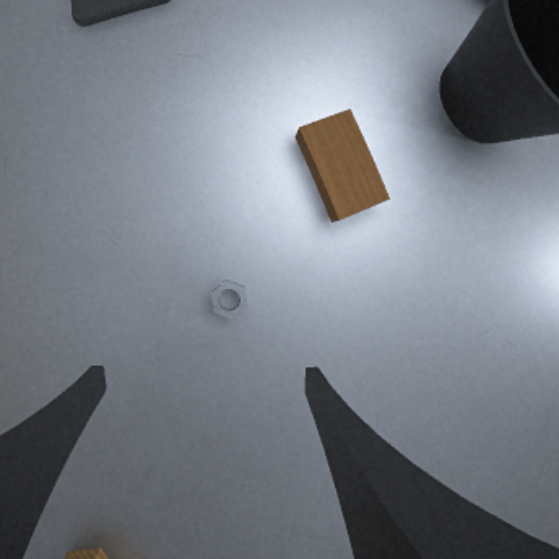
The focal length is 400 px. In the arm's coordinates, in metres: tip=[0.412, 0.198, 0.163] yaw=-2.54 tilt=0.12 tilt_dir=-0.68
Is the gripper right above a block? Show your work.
Block: at (342, 164)
Where the gripper would land: (221, 323)
Gap right in the image ≈ 0.068 m
Gap up in the image ≈ 0.090 m
Image right, in the arm's axes = (cos(yaw), sin(yaw)) = (cos(-2.54), sin(-2.54)) = (-0.824, -0.566)
Image up, in the arm's axes = (-sin(yaw), cos(yaw)) = (0.566, -0.824)
Move = gap right · image right + gap up · image up = 0.068 · (-0.824, -0.566) + 0.090 · (0.566, -0.824) = (-0.005, -0.113) m
Target = tip + move = (0.412, 0.198) + (-0.005, -0.113) = (0.407, 0.085) m
Length of the move = √((-0.005)² + (-0.113)²) = 0.113 m
Lined up (within 0.02 m)? 0.113 ≥ 0.02, so no
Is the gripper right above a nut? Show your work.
Nut: at (223, 309)
Where the gripper would land: (221, 323)
Gap right in the image ≈ 0.002 m
Gap up in the image ≈ 0.010 m
Image right, in the arm's axes = (cos(yaw), sin(yaw)) = (cos(-2.54), sin(-2.54)) = (-0.824, -0.566)
Image up, in the arm's axes = (-sin(yaw), cos(yaw)) = (0.566, -0.824)
Move = gap right · image right + gap up · image up = 0.002 · (-0.824, -0.566) + 0.010 · (0.566, -0.824) = (0.004, -0.009) m
Target = tip + move = (0.412, 0.198) + (0.004, -0.009) = (0.416, 0.189) m
Length of the move = √(0.004² + (-0.009)²) = 0.010 m
Lined up (within 0.02 m)? 0.010 < 0.02, so yes
